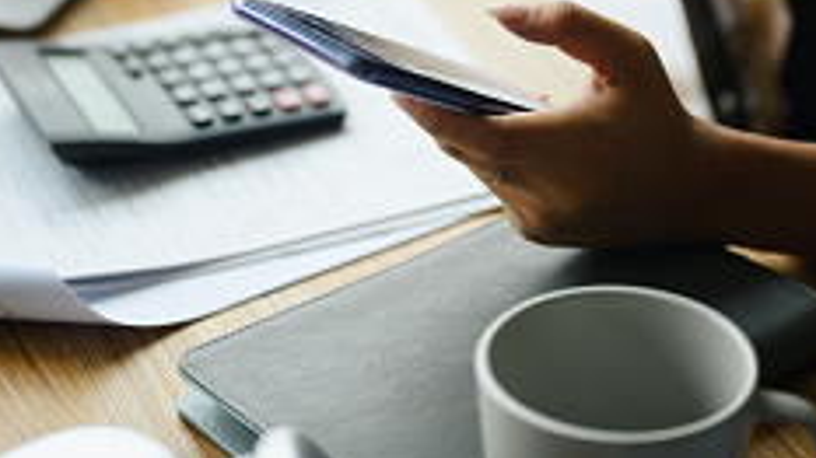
What's the depth of the smartphone in this frame? Give it in cm. No need to be exact. 94 cm
What's the depth of the calculator in this frame? Give it in cm. No need to be exact. 111 cm
What's the depth of the surface at (590, 194) in this frame? Give it in cm. No need to be exact. 98 cm
What's the depth of the surface at (313, 253) in this frame? Give it in cm. No need to be exact. 103 cm
